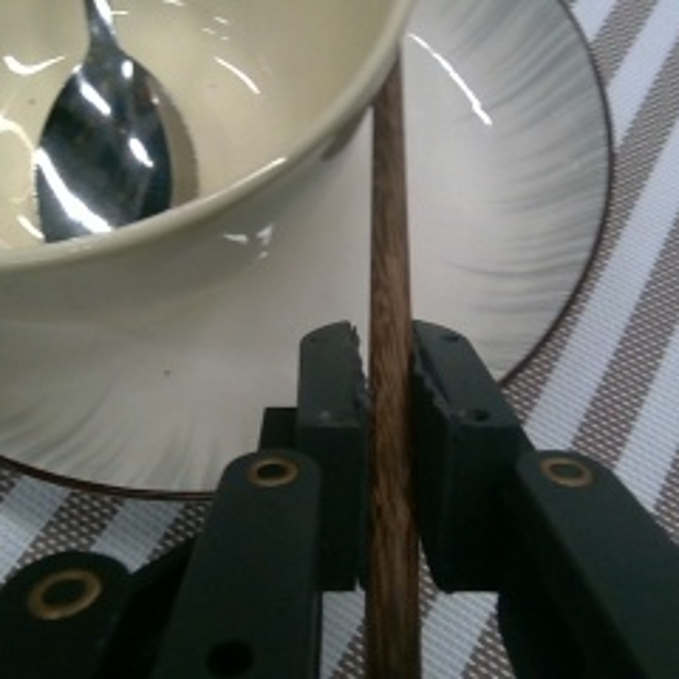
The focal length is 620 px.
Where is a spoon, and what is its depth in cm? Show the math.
Location: (114, 148)
Opposite edges: (46, 124), (172, 106)
Size in the image = √((172 − 46)² + (124 − 106)²) = 127 px
Real size ≈ 2.6 cm
Depth = focal length × real size / size in the image = 620 × 2.6 / 127 = 12.7 cm
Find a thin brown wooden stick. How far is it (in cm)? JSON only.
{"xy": [394, 618], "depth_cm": 7.8}
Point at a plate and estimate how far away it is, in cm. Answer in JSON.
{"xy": [111, 403], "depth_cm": 13.2}
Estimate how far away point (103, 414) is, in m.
0.13
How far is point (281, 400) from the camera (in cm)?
13.6
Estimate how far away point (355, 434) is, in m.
0.08
